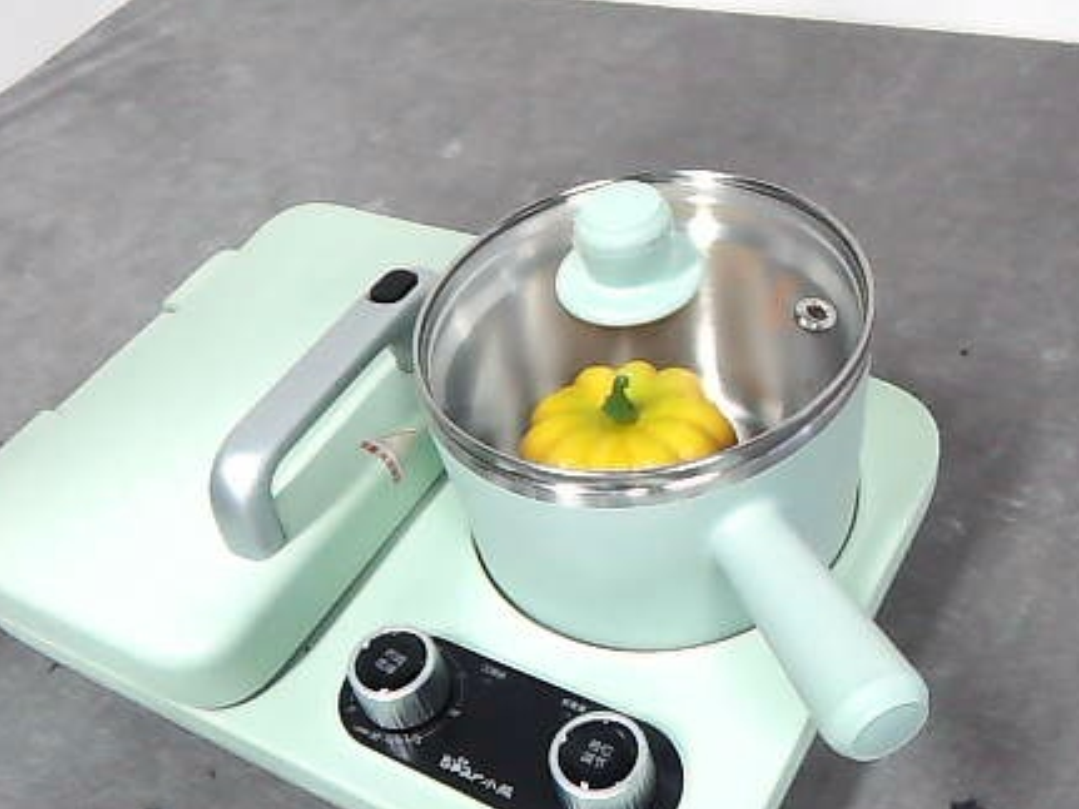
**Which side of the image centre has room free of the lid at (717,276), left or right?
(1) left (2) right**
(1)

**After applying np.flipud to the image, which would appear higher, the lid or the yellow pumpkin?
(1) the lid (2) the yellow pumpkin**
(2)

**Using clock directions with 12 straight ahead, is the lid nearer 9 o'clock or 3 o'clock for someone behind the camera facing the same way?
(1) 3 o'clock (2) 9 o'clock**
(1)

